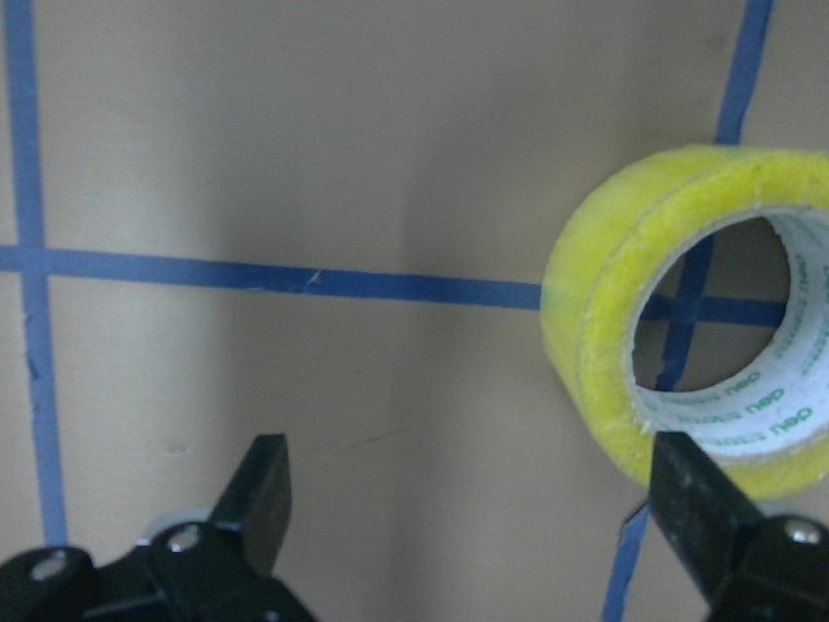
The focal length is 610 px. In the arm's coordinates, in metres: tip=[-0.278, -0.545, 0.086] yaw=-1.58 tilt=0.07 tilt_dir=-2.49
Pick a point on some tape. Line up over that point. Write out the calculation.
Tape: at (760, 421)
Spot straight below the gripper: (450, 359)
Gap right in the picture ≈ 0.105 m
Gap up in the picture ≈ -0.015 m
Picture right, in the arm's axes = (cos(yaw), sin(yaw)) = (cos(-1.58), sin(-1.58)) = (-0.009, -1.000)
Picture up, in the arm's axes = (-sin(yaw), cos(yaw)) = (1.000, -0.009)
Move = gap right × picture right + gap up × picture up = 0.105 × (-0.009, -1.000) + (-0.015) × (1.000, -0.009) = (-0.016, -0.105) m
Target = tip + move = (-0.278, -0.545) + (-0.016, -0.105) = (-0.294, -0.650) m
Length of the move = √((-0.016)² + (-0.105)²) = 0.106 m
Lined up before moving (within 0.02 m)? 0.106 ≥ 0.02, so no
